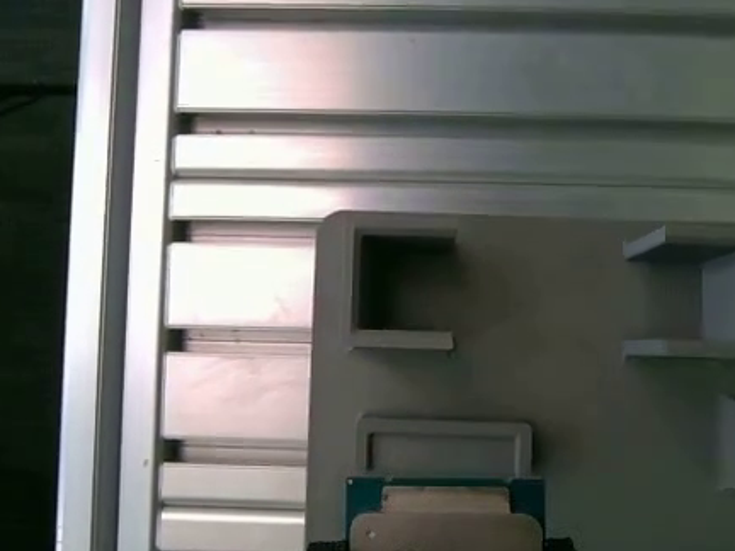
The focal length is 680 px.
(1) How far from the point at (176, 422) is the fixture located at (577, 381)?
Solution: ~14.3cm
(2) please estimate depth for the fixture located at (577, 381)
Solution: Somewhere near 22.8cm.
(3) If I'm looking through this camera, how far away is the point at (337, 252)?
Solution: Its depth is about 23.8cm.
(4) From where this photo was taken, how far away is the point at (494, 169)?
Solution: I'd estimate 24.6cm.
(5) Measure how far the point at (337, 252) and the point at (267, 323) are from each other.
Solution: It's about 3.7cm.
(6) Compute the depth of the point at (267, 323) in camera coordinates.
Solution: I'd estimate 24.6cm.
